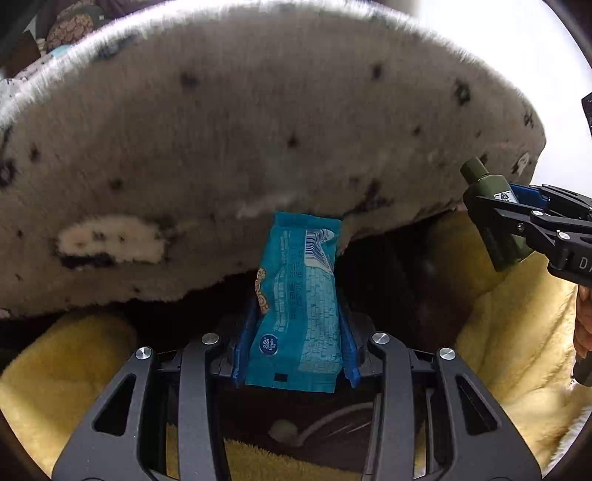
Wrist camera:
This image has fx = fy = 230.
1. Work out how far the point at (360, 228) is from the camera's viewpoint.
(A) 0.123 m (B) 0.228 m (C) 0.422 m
B
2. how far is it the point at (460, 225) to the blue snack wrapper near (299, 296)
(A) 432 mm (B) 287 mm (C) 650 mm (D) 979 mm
A
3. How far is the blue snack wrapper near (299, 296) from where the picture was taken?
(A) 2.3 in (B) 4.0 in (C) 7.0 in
B
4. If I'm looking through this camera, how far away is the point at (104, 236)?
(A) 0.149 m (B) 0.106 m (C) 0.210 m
B
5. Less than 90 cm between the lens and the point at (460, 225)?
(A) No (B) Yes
B
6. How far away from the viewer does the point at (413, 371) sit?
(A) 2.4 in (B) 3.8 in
A
